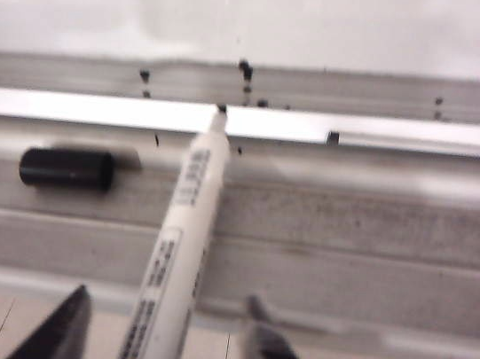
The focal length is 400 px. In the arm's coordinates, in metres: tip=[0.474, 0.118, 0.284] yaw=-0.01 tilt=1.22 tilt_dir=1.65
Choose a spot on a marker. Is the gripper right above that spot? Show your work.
Marker: pixel (155, 336)
Where the gripper would land: (167, 308)
Offset right in the picture ≈ 0.005 m (measured parallel to the ground, though from here the point appears left of the landing spot)
Offset up in the picture ≈ -0.018 m
Picture right, in the arm's axes = (cos(yaw), sin(yaw)) = (cos(-0.01), sin(-0.01)) = (1.000, -0.010)
Picture up, in the arm's axes = (-sin(yaw), cos(yaw)) = (0.010, 1.000)
Move = offset right * picture right + offset up * picture up = 0.005 * (1.000, -0.010) + (-0.018) * (0.010, 1.000) = (0.005, -0.018) m
Goal = tip + move = (0.474, 0.118) + (0.005, -0.018) = (0.479, 0.100) m
Length of the move = sqrt(0.005^2 + (-0.018)^2) = 0.019 m
Lined up (within 0.02 m)? 0.019 < 0.02, so yes
